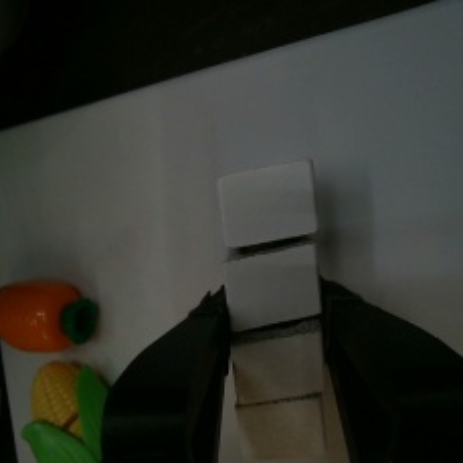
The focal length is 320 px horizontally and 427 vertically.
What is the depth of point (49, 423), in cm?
17.8
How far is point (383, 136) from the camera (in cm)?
13.9
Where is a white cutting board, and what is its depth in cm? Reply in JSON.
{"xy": [425, 182], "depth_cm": 13.5}
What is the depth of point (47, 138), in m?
0.21
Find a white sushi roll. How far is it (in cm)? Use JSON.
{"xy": [267, 223], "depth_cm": 10.8}
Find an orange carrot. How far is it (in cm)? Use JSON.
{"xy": [39, 316], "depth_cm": 18.1}
